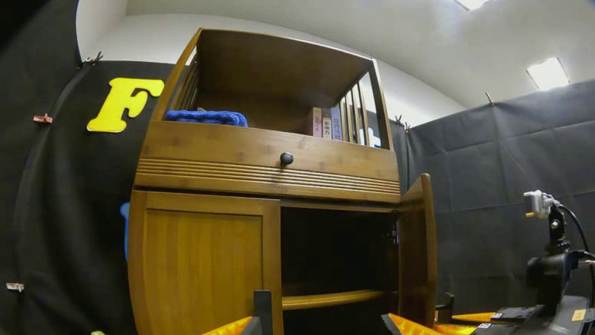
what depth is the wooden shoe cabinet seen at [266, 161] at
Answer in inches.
18.8 in.
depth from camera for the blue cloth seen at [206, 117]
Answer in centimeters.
52.8 cm.
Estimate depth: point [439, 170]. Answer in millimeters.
1253 mm.
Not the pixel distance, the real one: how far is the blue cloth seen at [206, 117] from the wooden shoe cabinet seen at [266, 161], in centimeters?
19.4 cm.
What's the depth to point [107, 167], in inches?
29.1 in.
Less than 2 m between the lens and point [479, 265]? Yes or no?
Yes.
